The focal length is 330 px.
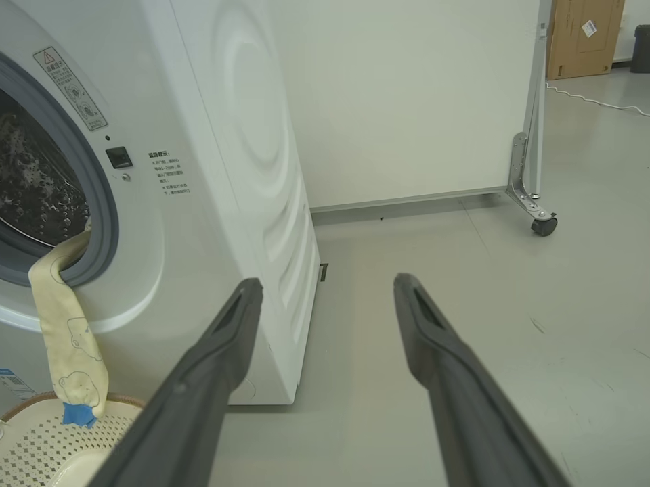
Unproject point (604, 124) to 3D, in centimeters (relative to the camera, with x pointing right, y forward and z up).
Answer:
(128.6, 145.7, 54.7)

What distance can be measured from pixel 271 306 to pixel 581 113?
194.1cm

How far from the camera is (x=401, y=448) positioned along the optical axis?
509 mm

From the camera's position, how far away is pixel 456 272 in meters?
0.835

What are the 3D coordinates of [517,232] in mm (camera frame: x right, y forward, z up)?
(549, 928, 32)

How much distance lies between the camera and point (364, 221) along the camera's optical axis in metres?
1.113

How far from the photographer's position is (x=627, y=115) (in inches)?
59.47

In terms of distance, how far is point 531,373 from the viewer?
1.912 ft

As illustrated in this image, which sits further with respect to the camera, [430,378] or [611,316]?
[611,316]

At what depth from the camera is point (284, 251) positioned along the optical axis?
1.943ft

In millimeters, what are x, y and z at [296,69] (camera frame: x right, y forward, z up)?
(-70, 855, 452)

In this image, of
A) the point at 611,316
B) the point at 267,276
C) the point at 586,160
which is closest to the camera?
the point at 267,276

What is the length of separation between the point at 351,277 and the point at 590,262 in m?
0.584

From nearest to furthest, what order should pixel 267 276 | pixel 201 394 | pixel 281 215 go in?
pixel 201 394
pixel 267 276
pixel 281 215

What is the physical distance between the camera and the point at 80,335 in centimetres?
48.2

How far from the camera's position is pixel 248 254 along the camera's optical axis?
0.439 m

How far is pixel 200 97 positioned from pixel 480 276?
0.729 metres

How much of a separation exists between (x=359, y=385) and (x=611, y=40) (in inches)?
99.30

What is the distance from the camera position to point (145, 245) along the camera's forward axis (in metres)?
0.424

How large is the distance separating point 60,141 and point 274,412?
51.5 cm

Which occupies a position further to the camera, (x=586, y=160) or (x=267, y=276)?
(x=586, y=160)

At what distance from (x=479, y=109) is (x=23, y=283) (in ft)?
3.451

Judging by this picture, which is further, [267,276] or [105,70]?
[267,276]
